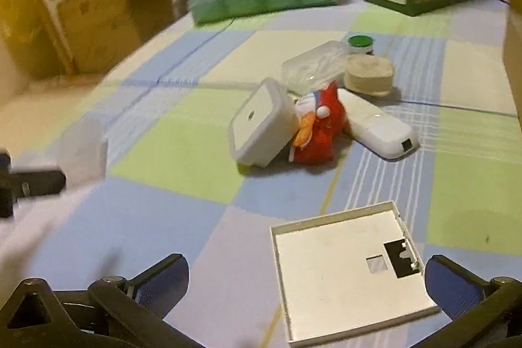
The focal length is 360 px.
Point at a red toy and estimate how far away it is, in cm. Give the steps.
Location: (320, 110)
Opposite edges: (314, 164), (323, 88)
Size in pixels = √((323 - 314)² + (164 - 88)²) = 77 px
Real size ≈ 6.5 cm
Depth = focal length × real size / size in pixels = 360 × 6.5 / 77 = 30.4 cm
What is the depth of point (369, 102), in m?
0.363
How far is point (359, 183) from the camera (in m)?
0.280
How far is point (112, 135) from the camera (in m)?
0.376
